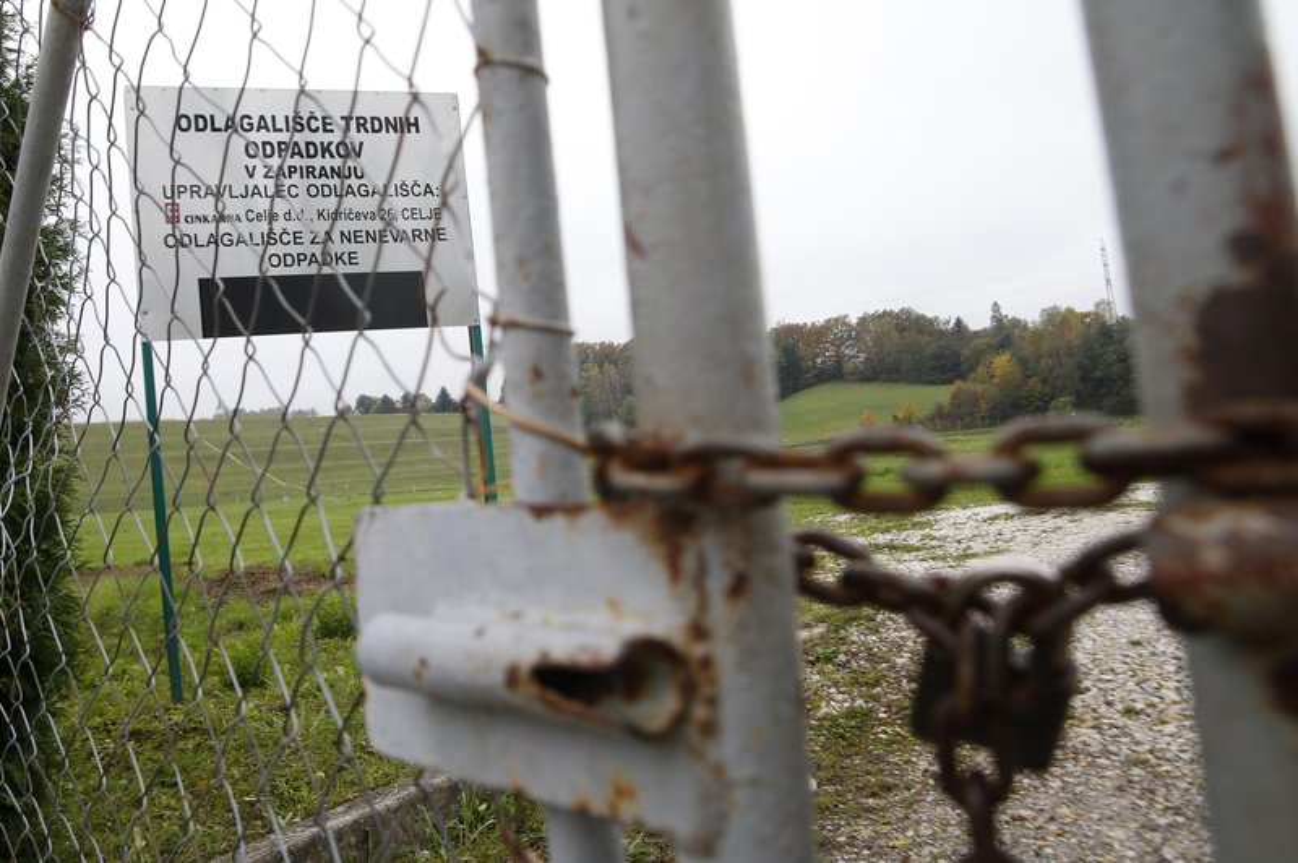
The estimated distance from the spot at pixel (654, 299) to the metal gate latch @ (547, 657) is 13.3 centimeters.
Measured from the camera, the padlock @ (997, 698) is 36.9 centimeters away.
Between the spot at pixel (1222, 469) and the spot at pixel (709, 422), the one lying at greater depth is the spot at pixel (709, 422).
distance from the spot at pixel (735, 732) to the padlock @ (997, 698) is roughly 8.7 centimeters
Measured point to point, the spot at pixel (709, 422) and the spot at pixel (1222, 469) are 15.9 centimeters apart.
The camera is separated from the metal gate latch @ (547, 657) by 39.6 centimeters.
